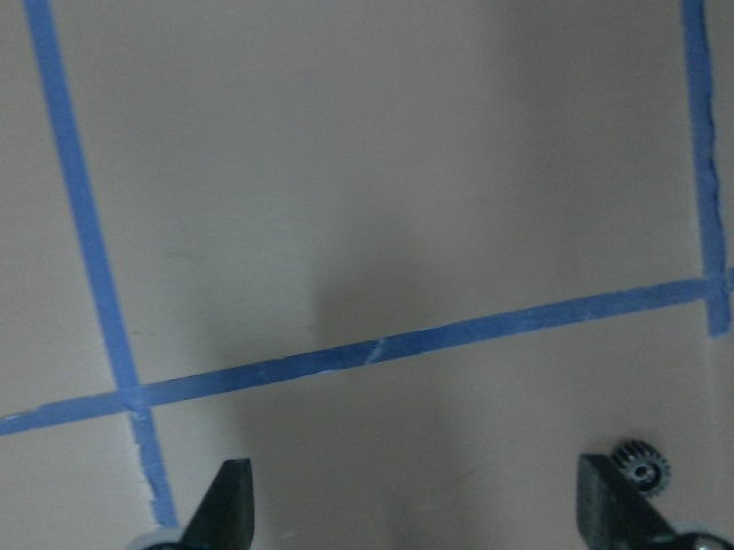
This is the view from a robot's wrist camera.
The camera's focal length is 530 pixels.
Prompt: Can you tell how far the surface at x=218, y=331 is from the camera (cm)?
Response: About 22.2 cm

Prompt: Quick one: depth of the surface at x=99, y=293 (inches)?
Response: About 8.7 in

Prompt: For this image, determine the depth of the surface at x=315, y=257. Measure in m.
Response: About 0.217 m

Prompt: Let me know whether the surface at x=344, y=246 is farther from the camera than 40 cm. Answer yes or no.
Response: No

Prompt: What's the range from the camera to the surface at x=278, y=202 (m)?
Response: About 0.214 m

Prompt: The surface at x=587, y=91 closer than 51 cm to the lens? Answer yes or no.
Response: Yes

